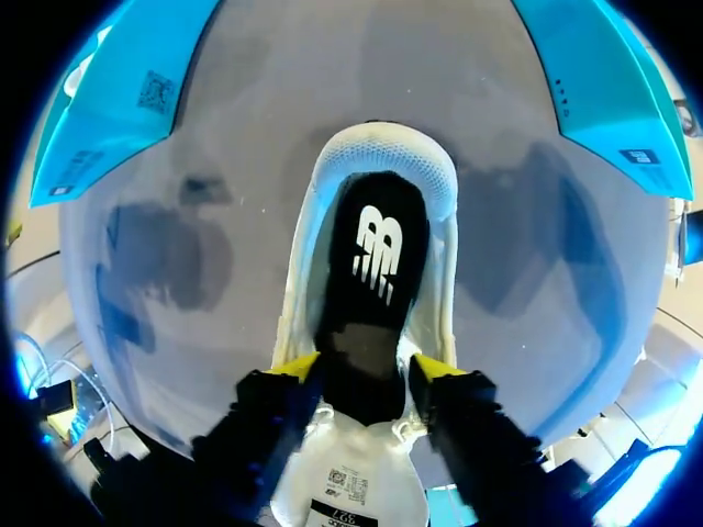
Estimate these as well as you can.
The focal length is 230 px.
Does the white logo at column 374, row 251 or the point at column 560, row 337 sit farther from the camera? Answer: the point at column 560, row 337
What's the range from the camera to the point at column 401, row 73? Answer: 14.0 cm
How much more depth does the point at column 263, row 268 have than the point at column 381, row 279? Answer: 3.7 cm
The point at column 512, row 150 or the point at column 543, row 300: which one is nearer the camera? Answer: the point at column 512, row 150
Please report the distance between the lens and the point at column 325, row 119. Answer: 15.1 cm
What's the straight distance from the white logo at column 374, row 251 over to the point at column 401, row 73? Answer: 15.7 cm
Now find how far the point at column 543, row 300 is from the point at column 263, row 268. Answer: 28.3 cm
